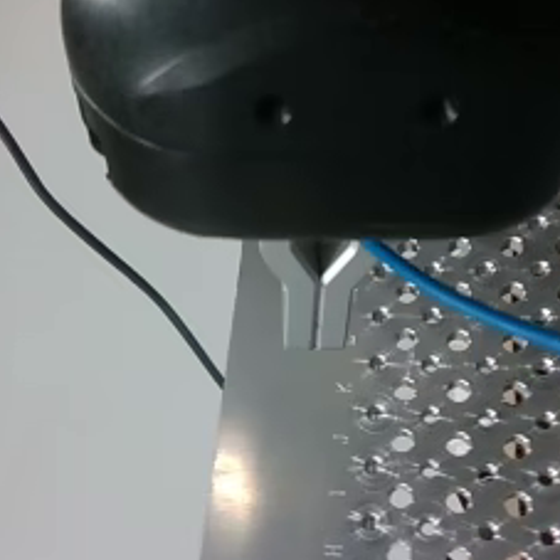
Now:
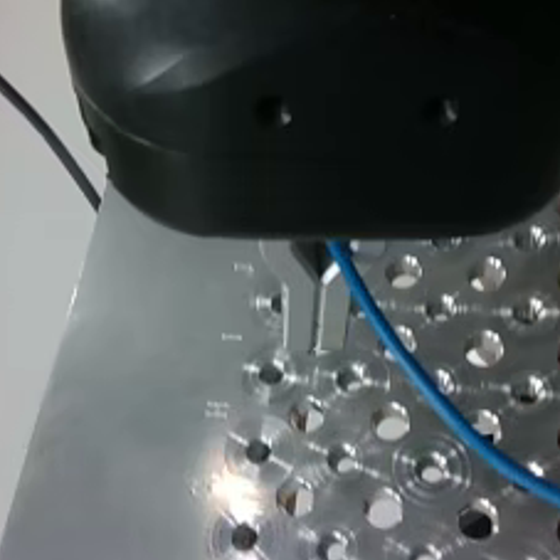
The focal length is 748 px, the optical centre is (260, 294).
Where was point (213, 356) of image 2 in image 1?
[326, 507]
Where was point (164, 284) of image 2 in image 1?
[282, 450]
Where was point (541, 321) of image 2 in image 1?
[557, 483]
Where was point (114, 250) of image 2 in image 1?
[241, 421]
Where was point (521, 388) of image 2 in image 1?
[546, 533]
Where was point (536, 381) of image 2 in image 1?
[556, 527]
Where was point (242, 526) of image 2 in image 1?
out of view
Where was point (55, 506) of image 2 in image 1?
out of view
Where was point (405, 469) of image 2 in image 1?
out of view
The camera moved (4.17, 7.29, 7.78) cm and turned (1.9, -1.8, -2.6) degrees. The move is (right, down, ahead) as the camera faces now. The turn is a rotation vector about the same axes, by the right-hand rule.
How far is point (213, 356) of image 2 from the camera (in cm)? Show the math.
Match in image 1: (326, 507)
Lens distortion: small
Corrected for the turn = (326, 507) rotated by (-1.9, 1.8, 2.6) degrees = (340, 538)
Parallax in y = 538 - 356 = 182 px
Pixels from centre = 538 - 294 = 244 px
Depth = (focal length * move down - pixels from centre * move ahead) / parallax = (748 * 7.29 - 244 * 7.78) / 182 = (5452.92 - 1898.32) / 182 = 3554.6 / 182 = 19.5 cm
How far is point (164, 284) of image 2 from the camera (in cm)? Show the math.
Match in image 1: (282, 450)
Lens distortion: small
Corrected for the turn = (282, 450) rotated by (-1.9, 1.8, 2.6) degrees = (298, 478)
Parallax in y = 478 - 284 = 194 px
Pixels from centre = 478 - 294 = 184 px
Depth = (focal length * move down - pixels from centre * move ahead) / parallax = (748 * 7.29 - 184 * 7.78) / 194 = (5452.92 - 1431.52) / 194 = 4021.4 / 194 = 20.7 cm
